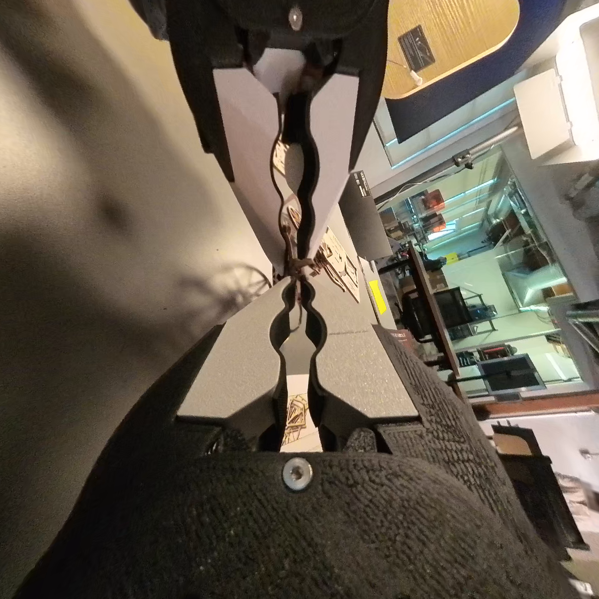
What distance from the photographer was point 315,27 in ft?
0.322

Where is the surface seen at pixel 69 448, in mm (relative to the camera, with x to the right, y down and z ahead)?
(-84, 54, 92)

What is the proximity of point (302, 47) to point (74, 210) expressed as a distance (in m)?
0.128

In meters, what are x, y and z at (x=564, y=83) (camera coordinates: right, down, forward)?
(0.586, -0.477, 0.555)

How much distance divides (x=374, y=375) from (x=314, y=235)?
0.095m

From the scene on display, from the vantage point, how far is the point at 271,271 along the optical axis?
24.3 cm

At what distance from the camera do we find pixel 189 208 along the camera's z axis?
181mm

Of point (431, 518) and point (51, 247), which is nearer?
point (431, 518)

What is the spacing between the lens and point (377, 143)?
13.615 feet

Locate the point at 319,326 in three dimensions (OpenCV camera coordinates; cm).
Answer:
(0.8, 1.0, 9.8)

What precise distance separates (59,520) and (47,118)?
171 mm

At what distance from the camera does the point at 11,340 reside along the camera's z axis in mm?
89

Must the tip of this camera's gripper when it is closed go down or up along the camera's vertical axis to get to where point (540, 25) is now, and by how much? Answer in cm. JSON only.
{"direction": "up", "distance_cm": 156.0}

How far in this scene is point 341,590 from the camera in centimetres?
3.7

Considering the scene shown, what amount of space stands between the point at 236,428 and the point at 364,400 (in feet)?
0.113

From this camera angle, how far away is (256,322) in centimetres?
9.7

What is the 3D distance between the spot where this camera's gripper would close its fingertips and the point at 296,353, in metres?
0.103

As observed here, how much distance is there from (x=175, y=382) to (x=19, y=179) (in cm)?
11.4

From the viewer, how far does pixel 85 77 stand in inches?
5.73

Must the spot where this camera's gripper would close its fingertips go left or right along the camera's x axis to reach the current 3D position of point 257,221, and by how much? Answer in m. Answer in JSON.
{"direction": "left", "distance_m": 0.022}

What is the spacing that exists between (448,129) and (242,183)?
559.9 centimetres

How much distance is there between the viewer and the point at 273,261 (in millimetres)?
155

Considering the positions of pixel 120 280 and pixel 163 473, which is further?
pixel 120 280

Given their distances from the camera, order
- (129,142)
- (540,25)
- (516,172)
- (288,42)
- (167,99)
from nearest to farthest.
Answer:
(288,42) < (129,142) < (167,99) < (540,25) < (516,172)

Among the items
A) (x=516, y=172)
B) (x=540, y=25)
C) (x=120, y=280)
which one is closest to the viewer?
(x=120, y=280)

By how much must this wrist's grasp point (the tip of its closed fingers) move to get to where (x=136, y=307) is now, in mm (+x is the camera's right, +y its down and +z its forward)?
(-82, 18, -26)

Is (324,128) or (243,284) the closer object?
(324,128)
